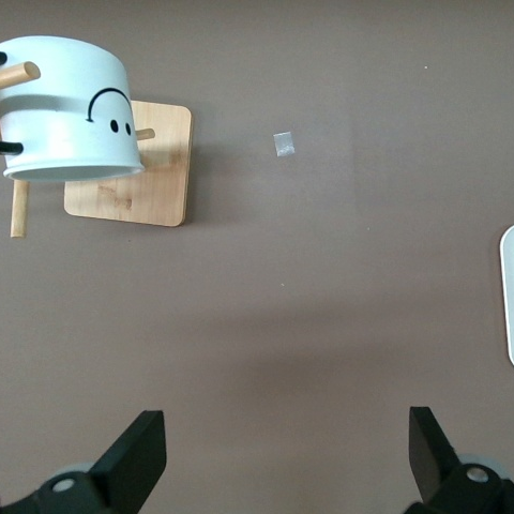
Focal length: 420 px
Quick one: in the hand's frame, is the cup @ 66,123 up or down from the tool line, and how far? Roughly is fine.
Go 6 in up.
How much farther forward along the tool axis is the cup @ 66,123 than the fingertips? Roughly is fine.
Still 5 in.
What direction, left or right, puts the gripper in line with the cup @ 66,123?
Left, that's it.
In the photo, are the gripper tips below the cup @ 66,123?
Yes.
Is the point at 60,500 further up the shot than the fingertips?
No.
